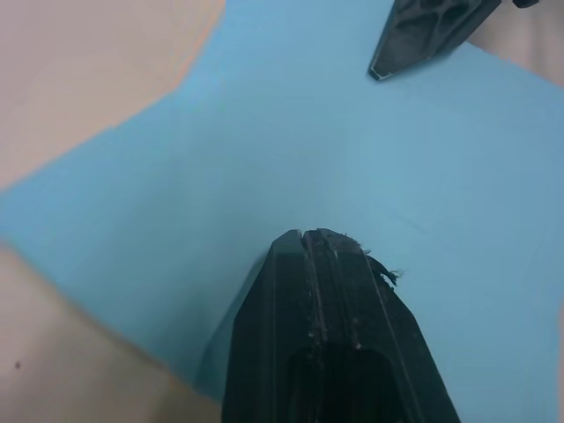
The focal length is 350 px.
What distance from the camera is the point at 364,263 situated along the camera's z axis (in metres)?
0.071

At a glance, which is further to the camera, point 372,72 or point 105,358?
point 372,72

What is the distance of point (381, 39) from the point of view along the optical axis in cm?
13.2

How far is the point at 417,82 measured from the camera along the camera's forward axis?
0.131m

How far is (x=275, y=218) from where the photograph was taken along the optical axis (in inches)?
3.99

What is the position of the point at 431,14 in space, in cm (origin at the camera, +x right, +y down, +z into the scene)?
(5.2, -6.9, 12.0)

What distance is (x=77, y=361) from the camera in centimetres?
8.0

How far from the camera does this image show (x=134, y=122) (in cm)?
10.6

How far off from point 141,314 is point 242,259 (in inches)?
1.11

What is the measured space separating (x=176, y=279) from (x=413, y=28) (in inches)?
4.59

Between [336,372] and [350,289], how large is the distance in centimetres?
1.5

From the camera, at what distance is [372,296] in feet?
0.208

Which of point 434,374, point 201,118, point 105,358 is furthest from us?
point 201,118

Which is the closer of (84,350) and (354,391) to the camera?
(354,391)

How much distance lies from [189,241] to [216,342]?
0.028m

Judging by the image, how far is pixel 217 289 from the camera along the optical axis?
3.50 inches

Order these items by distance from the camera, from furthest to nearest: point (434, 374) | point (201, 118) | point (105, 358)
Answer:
1. point (201, 118)
2. point (105, 358)
3. point (434, 374)

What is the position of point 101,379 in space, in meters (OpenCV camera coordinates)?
(-0.042, 0.039, 0.080)

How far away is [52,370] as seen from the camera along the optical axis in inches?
3.15

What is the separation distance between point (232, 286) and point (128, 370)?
0.099ft

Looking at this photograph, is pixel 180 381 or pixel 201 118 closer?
pixel 180 381

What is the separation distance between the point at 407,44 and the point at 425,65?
14 millimetres

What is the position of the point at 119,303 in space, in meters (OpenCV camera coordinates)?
(-0.040, 0.023, 0.084)
